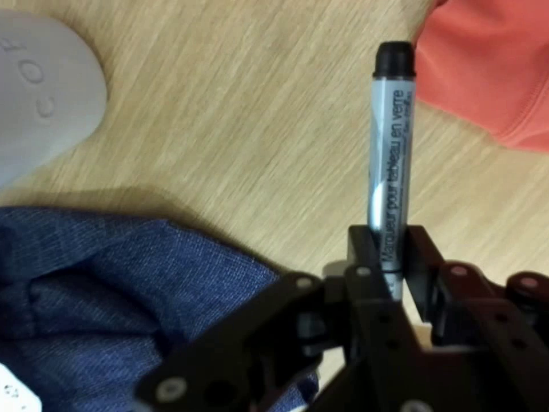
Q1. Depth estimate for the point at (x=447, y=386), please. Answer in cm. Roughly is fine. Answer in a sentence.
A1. Looking through the camera, the point at (x=447, y=386) is about 8 centimetres away.

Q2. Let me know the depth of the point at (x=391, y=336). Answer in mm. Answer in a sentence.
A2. From the lens, the point at (x=391, y=336) is about 90 millimetres away.

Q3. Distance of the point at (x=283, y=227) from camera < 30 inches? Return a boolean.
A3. True

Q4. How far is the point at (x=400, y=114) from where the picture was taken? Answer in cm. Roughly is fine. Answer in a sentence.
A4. In this image, the depth of the point at (x=400, y=114) is roughly 15 centimetres.

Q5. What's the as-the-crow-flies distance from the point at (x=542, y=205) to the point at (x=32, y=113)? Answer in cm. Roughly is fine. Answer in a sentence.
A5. The straight-line distance between the point at (x=542, y=205) and the point at (x=32, y=113) is 32 centimetres.

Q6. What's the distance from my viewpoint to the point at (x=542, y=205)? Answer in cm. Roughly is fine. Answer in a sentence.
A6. The point at (x=542, y=205) has a depth from the camera of 29 centimetres.

